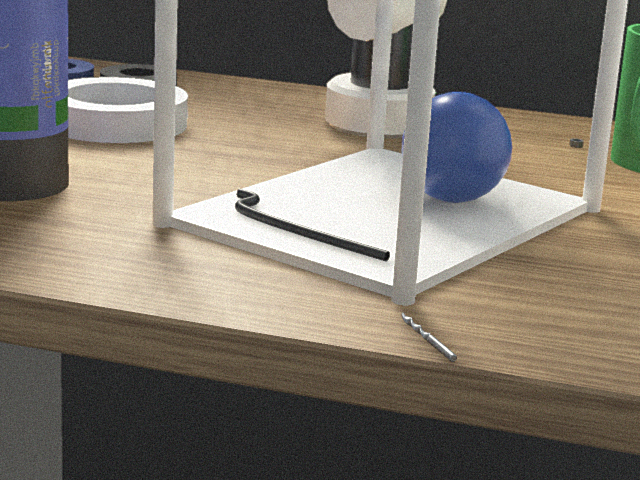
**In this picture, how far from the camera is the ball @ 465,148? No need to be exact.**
approx. 817 mm

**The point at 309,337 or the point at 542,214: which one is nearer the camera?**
the point at 309,337

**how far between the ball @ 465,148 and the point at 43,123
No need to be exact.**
approx. 263 mm

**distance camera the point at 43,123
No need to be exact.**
approx. 827 mm

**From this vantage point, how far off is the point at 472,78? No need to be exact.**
approx. 1356 mm

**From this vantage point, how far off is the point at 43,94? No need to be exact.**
approx. 821 mm

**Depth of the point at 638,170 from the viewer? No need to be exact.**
approx. 976 mm

